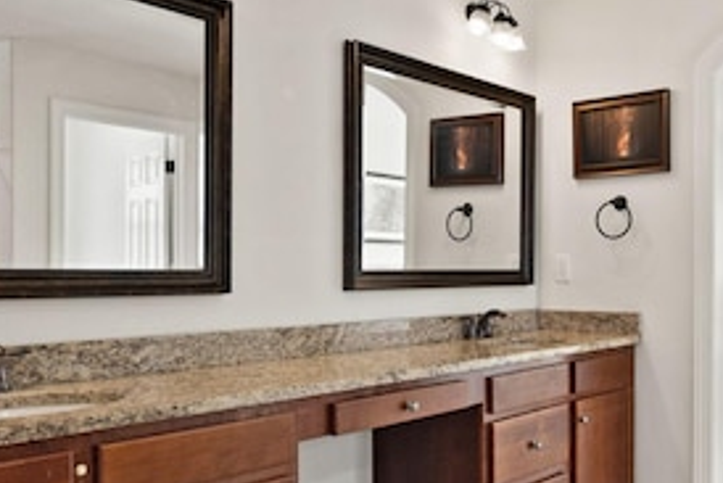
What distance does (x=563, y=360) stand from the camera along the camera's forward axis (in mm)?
3045

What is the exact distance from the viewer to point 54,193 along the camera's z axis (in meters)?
2.33

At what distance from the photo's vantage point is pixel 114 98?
8.18ft

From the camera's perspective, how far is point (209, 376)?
2393 mm

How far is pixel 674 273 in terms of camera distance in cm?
333

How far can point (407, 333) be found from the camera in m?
3.18

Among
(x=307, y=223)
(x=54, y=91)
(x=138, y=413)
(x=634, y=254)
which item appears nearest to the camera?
(x=138, y=413)

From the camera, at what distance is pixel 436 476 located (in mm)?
2870

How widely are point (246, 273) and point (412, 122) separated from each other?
96 centimetres

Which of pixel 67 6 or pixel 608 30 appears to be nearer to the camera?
pixel 67 6

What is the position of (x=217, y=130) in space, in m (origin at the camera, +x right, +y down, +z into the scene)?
(-0.41, -0.34, 2.64)

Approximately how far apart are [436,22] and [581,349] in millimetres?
1473

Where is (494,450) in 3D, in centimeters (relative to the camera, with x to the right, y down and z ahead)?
(47, 73, 276)

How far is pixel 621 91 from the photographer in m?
3.53

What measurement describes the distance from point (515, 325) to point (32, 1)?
7.31 ft

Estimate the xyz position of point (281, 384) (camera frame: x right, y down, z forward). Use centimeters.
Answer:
(-19, 38, 219)

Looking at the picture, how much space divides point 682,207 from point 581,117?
0.65 m

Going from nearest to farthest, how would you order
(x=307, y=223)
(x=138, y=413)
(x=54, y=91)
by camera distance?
(x=138, y=413), (x=54, y=91), (x=307, y=223)

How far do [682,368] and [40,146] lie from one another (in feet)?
8.22

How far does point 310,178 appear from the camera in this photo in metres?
2.90

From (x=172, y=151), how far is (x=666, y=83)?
6.83ft

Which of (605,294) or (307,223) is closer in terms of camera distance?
(307,223)
